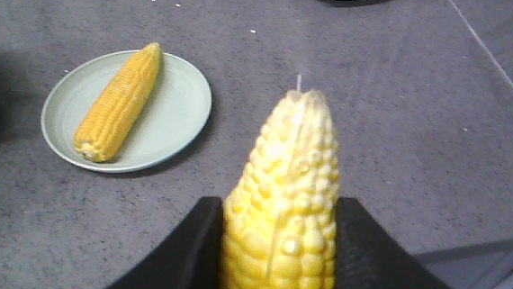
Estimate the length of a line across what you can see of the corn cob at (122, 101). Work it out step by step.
Real size ~ 4.7 cm
Edges: (104, 90), (139, 112)
Apparent size = sqrt((139 - 104)**2 + (112 - 90)**2) = 41 px
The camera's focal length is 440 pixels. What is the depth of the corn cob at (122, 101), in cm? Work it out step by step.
Distance = focal length * real size / apparent size = 440 * 4.7 / 41 = 50.4 cm
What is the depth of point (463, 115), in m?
0.606
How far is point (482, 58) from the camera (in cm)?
68.6
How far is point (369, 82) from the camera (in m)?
0.639
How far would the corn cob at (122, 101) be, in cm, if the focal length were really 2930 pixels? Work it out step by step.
Distance = focal length * real size / apparent size = 2930 * 4.7 / 41 = 335.9 cm
